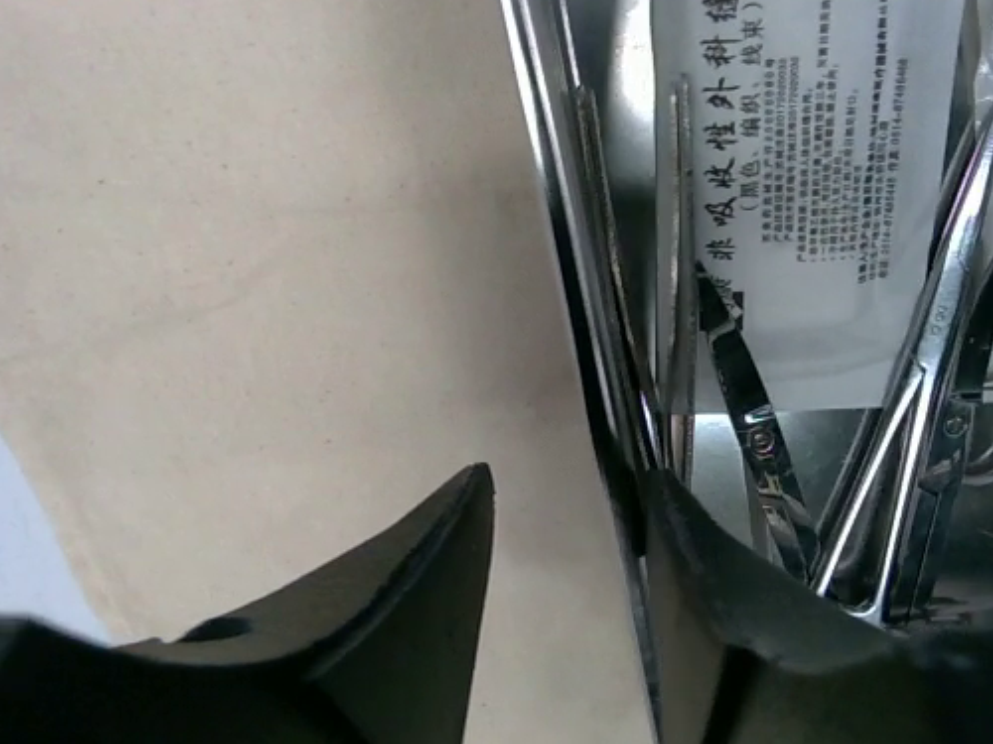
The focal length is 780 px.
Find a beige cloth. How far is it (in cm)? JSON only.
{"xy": [263, 302], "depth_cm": 16.6}
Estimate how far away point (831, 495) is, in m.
0.186
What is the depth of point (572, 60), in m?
0.144
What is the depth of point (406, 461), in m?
0.183
